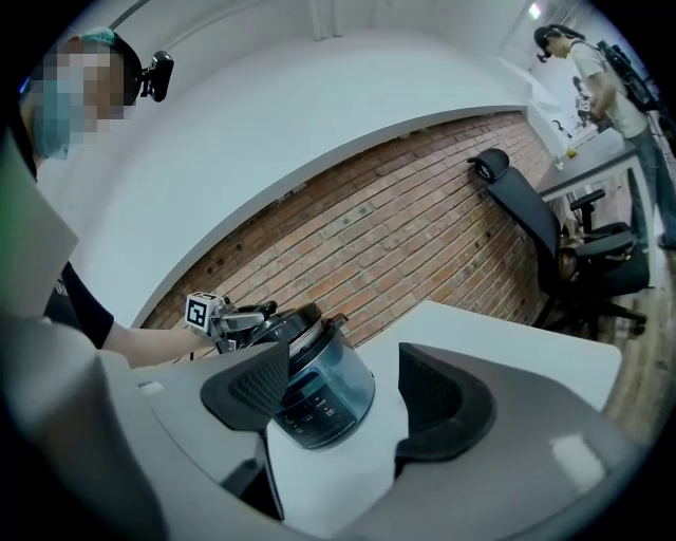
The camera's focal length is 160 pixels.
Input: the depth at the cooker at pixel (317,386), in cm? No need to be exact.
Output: It's 21 cm away.
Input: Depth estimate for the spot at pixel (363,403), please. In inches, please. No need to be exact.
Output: 10 in or so.
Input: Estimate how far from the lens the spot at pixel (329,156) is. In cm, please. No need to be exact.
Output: The camera is 54 cm from the spot at pixel (329,156).
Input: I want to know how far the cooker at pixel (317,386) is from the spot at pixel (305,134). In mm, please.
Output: Approximately 772 mm.
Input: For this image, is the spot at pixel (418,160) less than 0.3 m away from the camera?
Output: Nope.
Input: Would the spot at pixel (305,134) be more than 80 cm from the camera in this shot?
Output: Nope.
